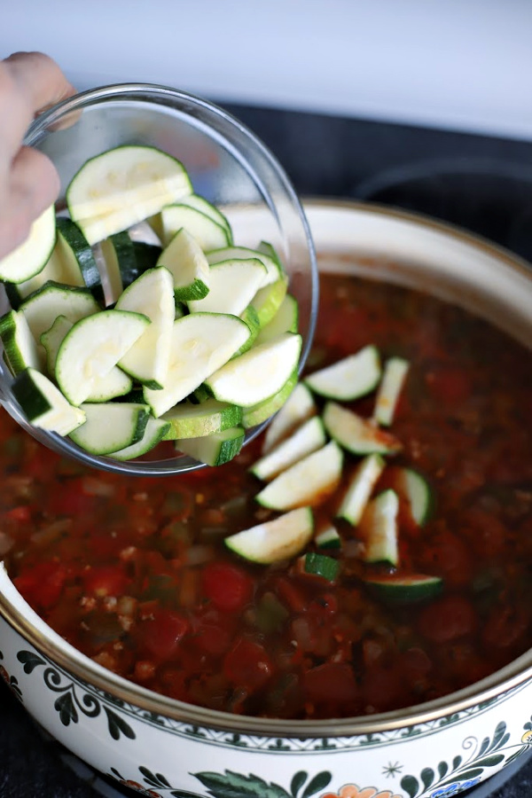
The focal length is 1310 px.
[request] What's the camera depth reading for the sliced zucchini at <126, 183>? Measure in cm. Answer in a sentence.
[reply] The estimated depth of the sliced zucchini at <126, 183> from the camera is 51.9 cm.
[request] What is the depth value of the point at <340, 346>? Measure in cm. Answer in a sentence.
[reply] From the lens, the point at <340, 346> is about 60.5 cm away.
[request] Does the point at <433, 385> lie beyond 100 cm of the camera?
[reply] No.
